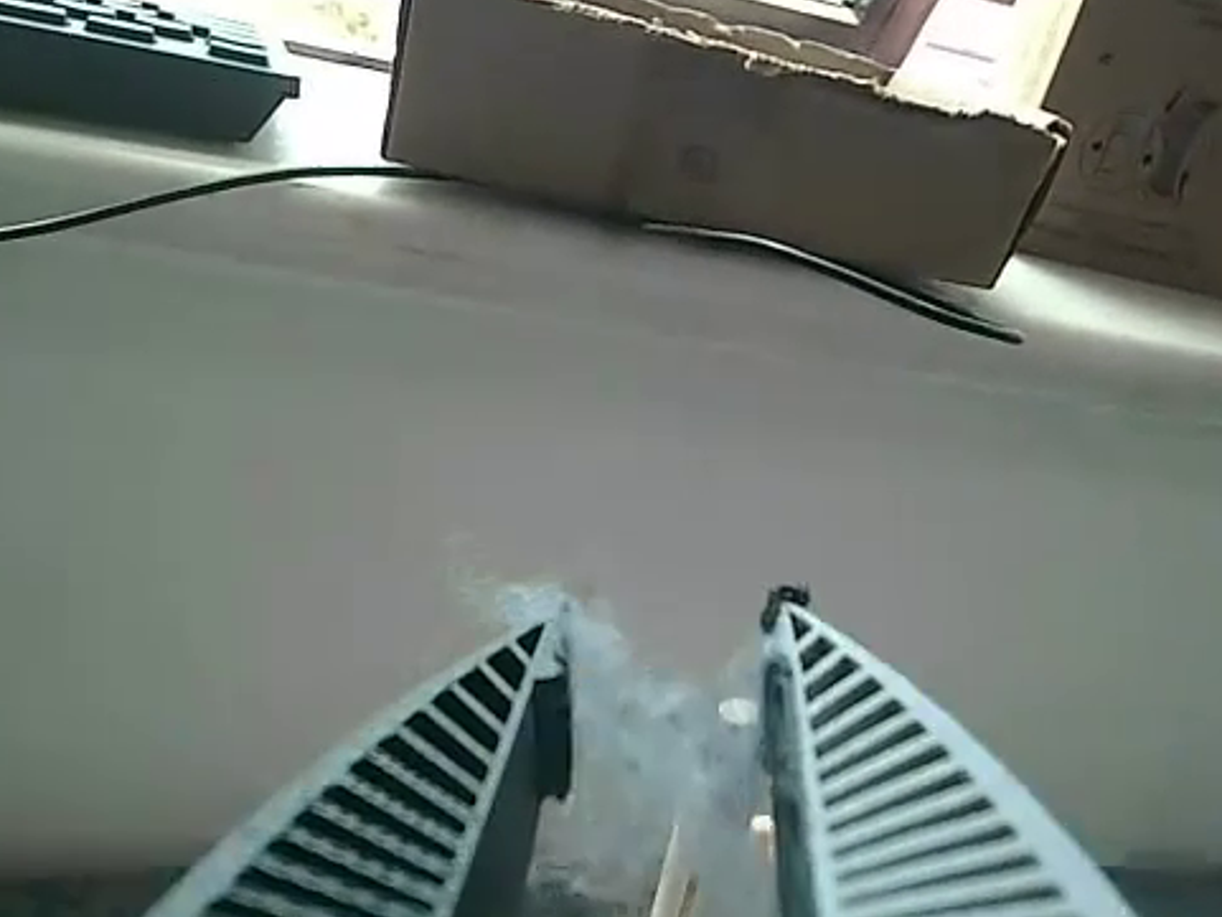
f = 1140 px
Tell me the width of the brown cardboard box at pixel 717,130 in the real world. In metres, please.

0.049 m

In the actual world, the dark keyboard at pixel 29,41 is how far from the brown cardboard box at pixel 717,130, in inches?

6.7 in

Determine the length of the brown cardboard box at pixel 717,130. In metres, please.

0.183 m

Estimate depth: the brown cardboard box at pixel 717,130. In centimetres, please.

30.9 cm

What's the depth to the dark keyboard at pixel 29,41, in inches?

10.8 in

